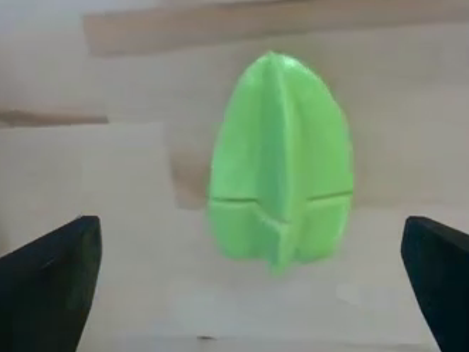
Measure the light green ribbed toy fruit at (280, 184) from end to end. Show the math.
Actual size ~ 6.6 cm
Edges: (262, 258), (309, 68)
Apparent size = sqrt((309 - 262)**2 + (258 - 68)**2) = 196 px
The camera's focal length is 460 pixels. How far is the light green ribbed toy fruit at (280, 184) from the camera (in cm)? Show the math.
Distance = focal length * actual size / apparent size = 460 * 6.6 / 196 = 15.5 cm
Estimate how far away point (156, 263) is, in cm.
22.6
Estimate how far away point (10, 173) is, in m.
0.206
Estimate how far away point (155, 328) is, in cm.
25.6
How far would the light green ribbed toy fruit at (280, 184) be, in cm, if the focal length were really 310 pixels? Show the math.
Distance = focal length * actual size / apparent size = 310 * 6.6 / 196 = 10.4 cm
